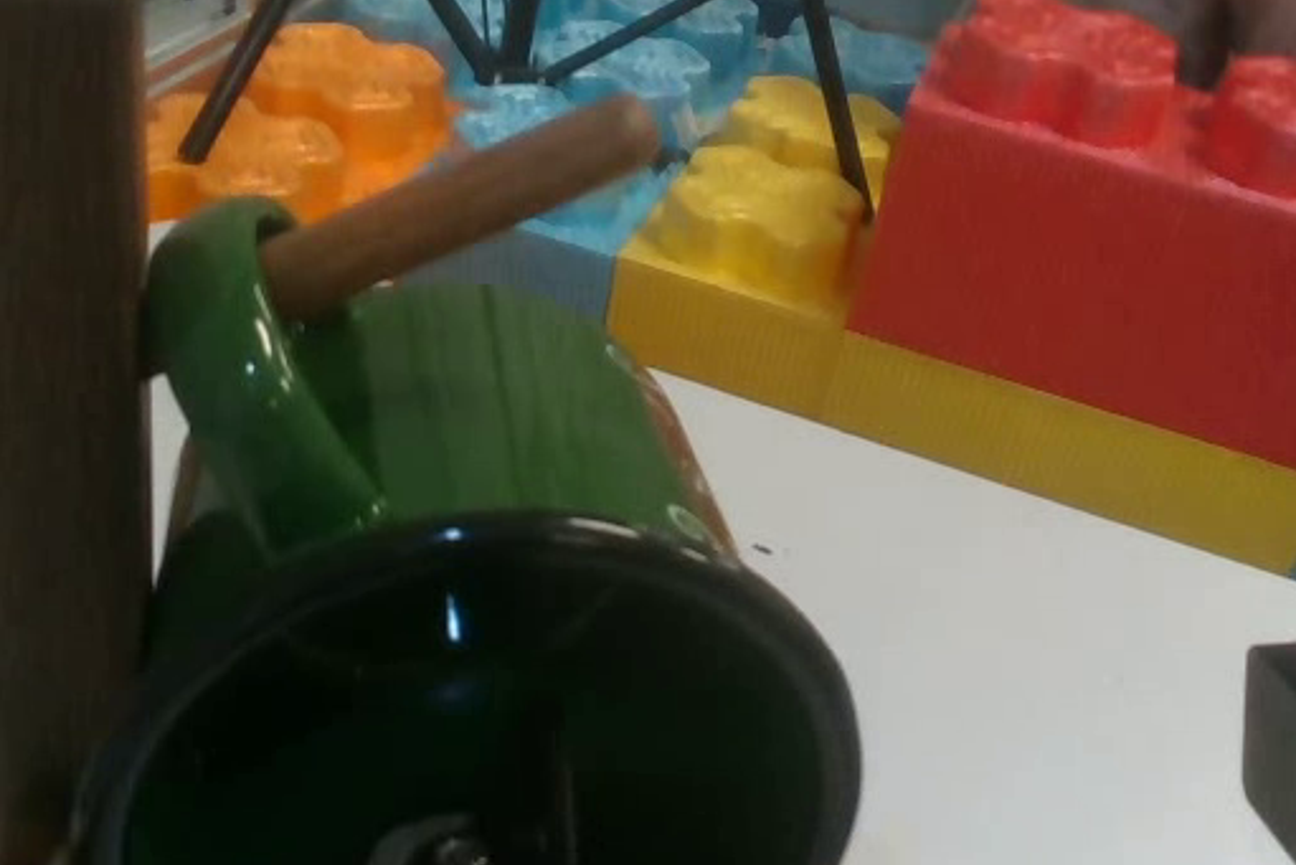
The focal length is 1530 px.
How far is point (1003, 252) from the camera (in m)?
0.90
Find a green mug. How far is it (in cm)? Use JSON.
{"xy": [490, 460], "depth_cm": 18.3}
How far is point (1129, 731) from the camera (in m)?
0.55
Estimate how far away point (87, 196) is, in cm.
15.9
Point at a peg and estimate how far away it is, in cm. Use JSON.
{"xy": [462, 206], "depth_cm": 17.2}
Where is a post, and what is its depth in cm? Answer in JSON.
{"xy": [11, 346], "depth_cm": 16.5}
